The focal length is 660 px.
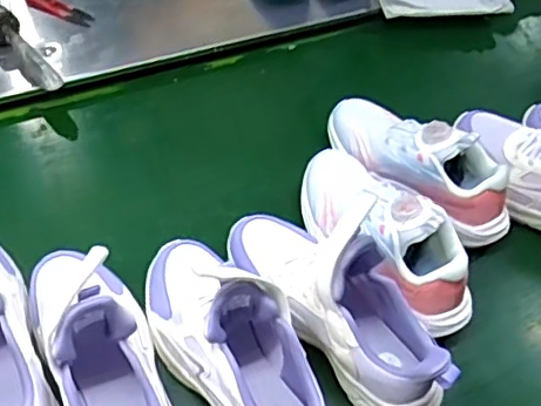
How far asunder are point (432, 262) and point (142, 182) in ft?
1.054

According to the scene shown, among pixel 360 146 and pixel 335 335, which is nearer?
pixel 335 335

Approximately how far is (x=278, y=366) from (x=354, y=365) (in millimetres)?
74

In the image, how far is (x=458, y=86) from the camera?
34.21 inches

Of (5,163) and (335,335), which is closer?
(335,335)

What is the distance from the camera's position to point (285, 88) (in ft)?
2.823

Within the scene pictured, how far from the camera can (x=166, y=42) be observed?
0.856 metres

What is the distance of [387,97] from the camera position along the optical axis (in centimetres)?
85.1

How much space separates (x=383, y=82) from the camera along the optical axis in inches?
34.09

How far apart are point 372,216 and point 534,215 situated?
20.9cm

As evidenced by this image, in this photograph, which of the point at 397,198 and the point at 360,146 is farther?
the point at 360,146

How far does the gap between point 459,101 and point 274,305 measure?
445mm

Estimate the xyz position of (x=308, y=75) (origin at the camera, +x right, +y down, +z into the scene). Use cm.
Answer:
(5.0, -16.9, 87.0)

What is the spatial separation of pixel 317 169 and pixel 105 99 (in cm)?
28.4

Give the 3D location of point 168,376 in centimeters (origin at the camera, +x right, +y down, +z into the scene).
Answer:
(-9.6, 16.2, 61.7)

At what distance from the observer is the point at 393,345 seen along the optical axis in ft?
2.062

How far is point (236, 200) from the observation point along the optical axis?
735 mm

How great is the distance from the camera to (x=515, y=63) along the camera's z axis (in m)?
0.882

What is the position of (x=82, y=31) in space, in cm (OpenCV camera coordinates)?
(-24.0, -22.0, 84.4)

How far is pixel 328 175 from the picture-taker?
0.700 metres

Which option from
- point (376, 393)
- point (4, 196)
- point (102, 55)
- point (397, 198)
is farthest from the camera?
point (102, 55)

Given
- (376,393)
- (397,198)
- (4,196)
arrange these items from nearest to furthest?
1. (376,393)
2. (397,198)
3. (4,196)

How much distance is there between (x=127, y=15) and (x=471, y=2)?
477 mm
